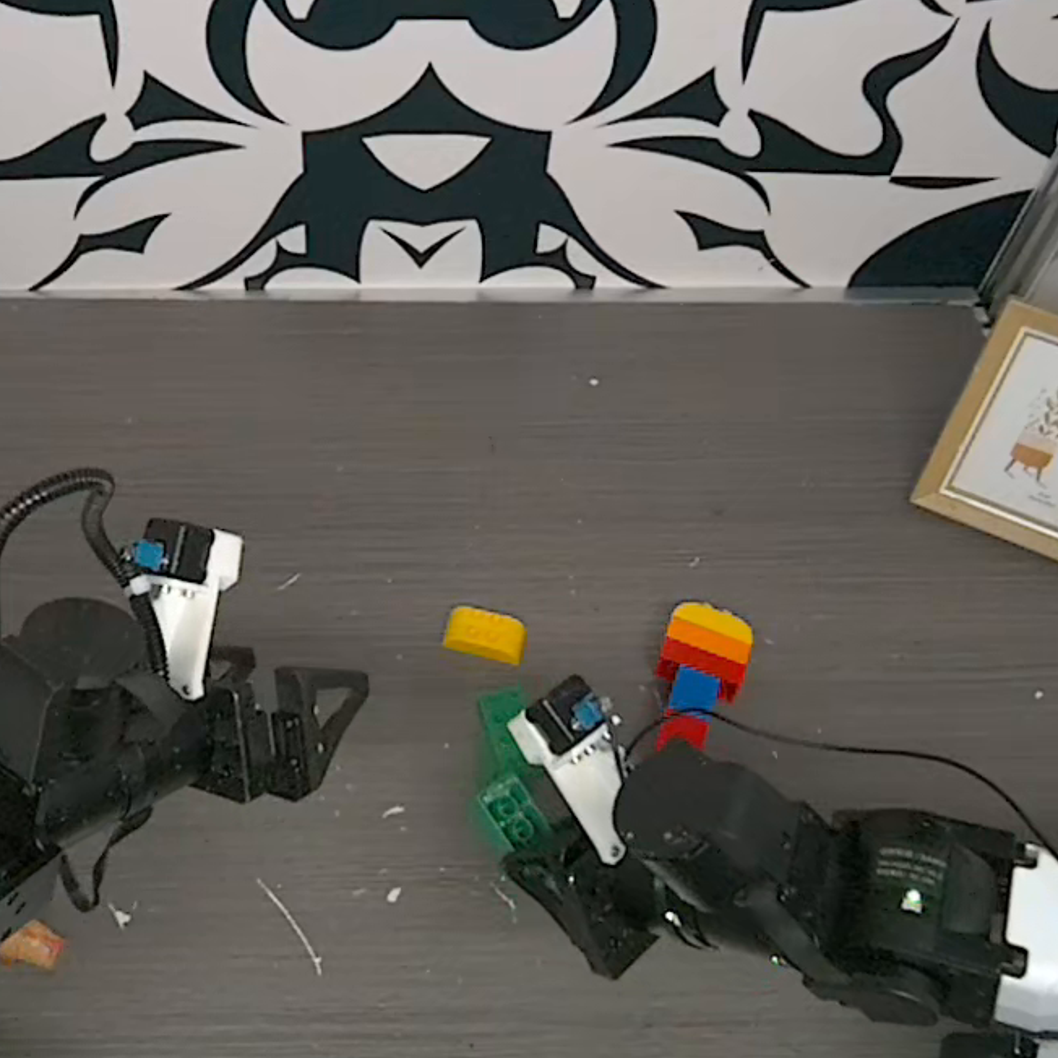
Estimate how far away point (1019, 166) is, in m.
1.151
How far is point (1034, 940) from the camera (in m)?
0.500
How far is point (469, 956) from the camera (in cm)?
84.4
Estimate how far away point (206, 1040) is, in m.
0.816
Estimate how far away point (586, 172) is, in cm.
116.1
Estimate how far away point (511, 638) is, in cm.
98.5
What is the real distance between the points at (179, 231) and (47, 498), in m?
0.729
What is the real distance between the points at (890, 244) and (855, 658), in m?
0.469
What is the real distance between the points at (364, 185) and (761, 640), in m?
0.543
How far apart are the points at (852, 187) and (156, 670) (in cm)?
88.0
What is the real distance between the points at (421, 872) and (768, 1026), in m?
0.249
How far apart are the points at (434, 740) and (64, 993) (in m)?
0.313
